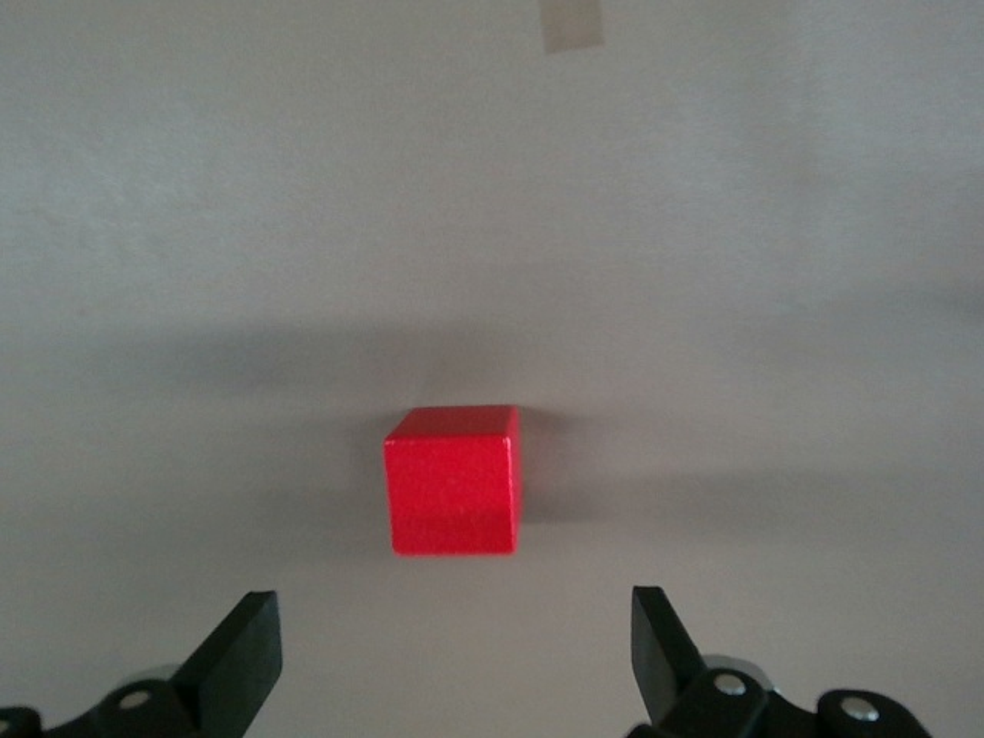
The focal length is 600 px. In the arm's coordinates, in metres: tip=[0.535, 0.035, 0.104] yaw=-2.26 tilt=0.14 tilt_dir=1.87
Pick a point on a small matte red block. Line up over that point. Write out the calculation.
Small matte red block: at (452, 457)
Going straight down, the gripper lands at: (484, 499)
Gap right in the picture ≈ -0.012 m
Gap up in the picture ≈ 0.017 m
Picture right, in the arm's axes = (cos(yaw), sin(yaw)) = (cos(-2.26), sin(-2.26)) = (-0.636, -0.772)
Picture up, in the arm's axes = (-sin(yaw), cos(yaw)) = (0.772, -0.636)
Move = gap right * picture right + gap up * picture up = -0.012 * (-0.636, -0.772) + 0.017 * (0.772, -0.636) = (0.021, -0.002) m
New position = tip + move = (0.535, 0.035) + (0.021, -0.002) = (0.556, 0.033) m
Distance to move = sqrt(0.021^2 + (-0.002)^2) = 0.021 m
Lined up before moving (within 0.02 m)? 0.021 >= 0.02, so no
